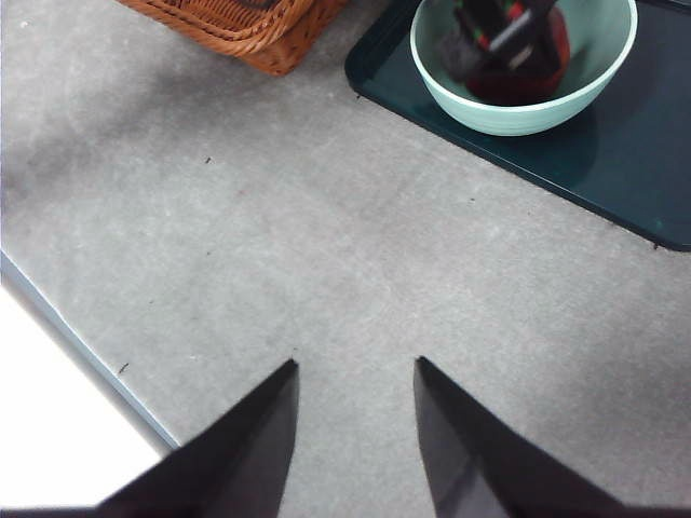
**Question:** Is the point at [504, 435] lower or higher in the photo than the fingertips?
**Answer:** lower

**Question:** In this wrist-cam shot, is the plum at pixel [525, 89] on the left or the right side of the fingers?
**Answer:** right

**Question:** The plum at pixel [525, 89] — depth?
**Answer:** 28.6 centimeters

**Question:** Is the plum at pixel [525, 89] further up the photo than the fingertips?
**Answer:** yes

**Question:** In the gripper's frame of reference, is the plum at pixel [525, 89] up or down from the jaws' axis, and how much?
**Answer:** 6.1 centimeters up

